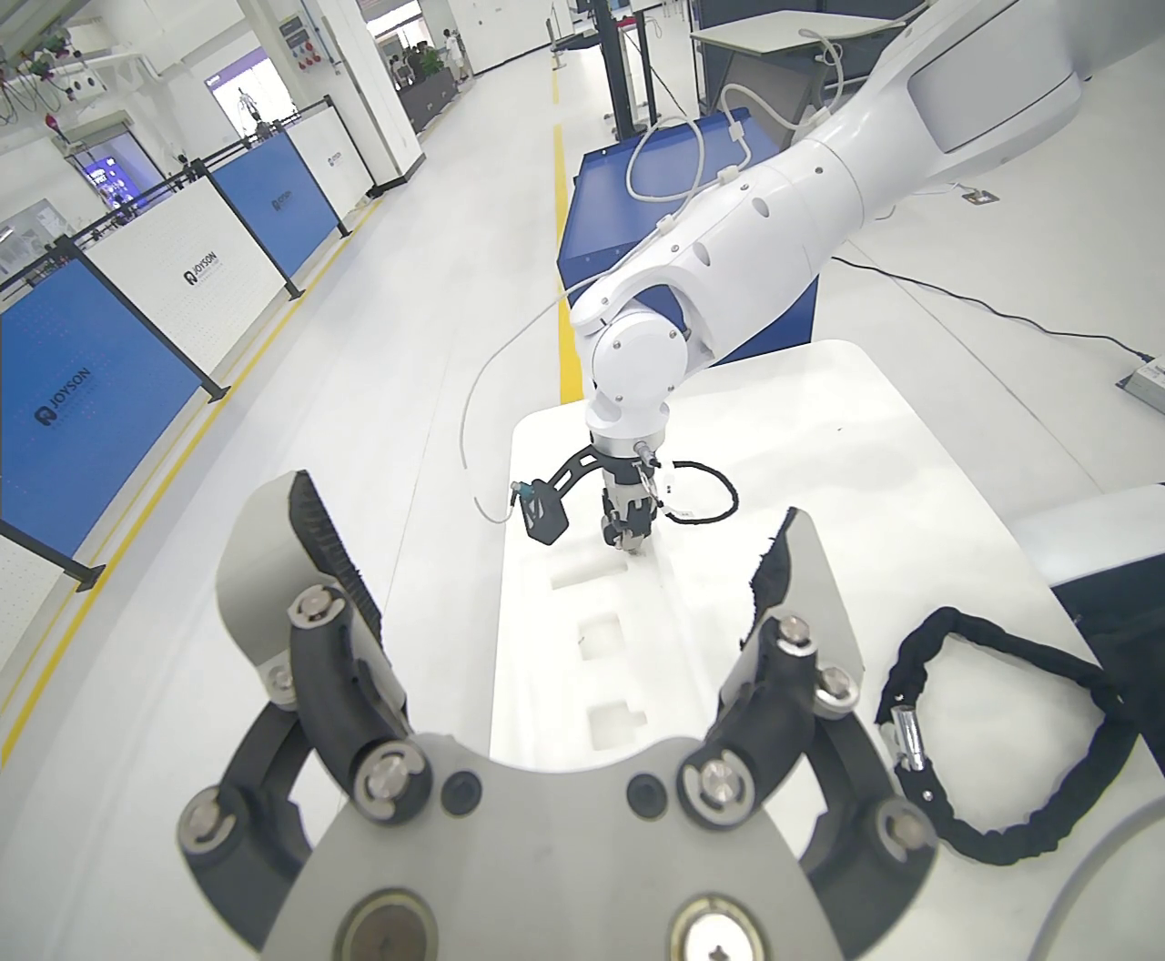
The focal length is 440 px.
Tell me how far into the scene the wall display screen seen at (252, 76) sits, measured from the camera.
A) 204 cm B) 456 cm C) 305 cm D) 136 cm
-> B
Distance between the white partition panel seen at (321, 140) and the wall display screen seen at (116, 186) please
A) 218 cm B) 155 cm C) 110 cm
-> A
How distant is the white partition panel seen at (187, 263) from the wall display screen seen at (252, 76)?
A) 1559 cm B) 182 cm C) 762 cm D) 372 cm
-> D
